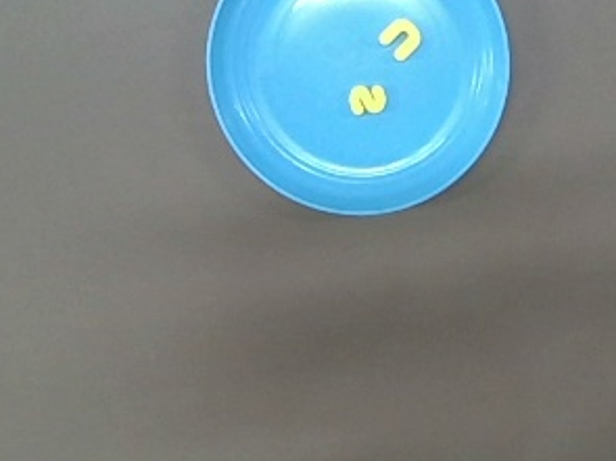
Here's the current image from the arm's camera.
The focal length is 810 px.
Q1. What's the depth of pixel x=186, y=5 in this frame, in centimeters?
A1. 54.6 cm.

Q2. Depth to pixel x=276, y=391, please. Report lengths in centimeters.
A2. Close to 61.8 cm.

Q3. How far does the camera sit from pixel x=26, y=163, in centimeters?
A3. 58.7 cm or so.

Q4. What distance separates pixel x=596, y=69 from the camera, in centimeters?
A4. Looks like 53.0 cm.

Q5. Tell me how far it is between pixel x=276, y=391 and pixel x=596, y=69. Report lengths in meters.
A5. Approximately 0.328 m.

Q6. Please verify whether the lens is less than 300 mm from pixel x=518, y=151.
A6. nope

